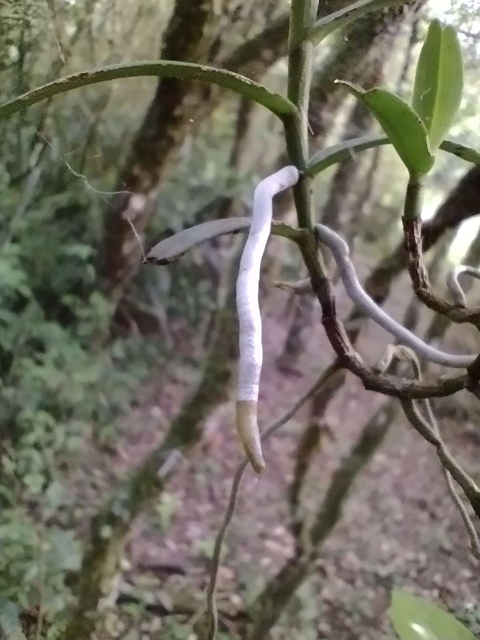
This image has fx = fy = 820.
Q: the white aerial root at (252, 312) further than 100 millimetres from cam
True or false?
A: true
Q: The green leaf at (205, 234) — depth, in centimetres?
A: about 34.1 centimetres
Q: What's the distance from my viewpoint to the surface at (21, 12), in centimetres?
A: about 45.6 centimetres
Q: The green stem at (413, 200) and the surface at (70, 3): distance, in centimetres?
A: about 26.7 centimetres
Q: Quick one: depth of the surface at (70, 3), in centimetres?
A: about 48.3 centimetres
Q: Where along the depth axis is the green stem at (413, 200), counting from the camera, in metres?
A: about 0.329 metres
